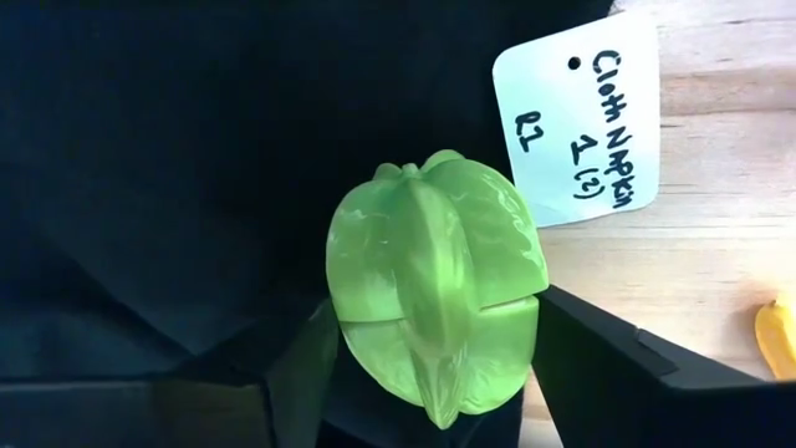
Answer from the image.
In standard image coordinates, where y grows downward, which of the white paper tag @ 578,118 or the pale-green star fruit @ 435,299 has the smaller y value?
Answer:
the white paper tag
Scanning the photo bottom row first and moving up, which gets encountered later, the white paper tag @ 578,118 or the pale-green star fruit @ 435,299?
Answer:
the white paper tag
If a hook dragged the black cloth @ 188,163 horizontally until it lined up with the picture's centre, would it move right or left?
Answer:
right
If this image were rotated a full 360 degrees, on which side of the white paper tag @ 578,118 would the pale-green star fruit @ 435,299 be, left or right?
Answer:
left
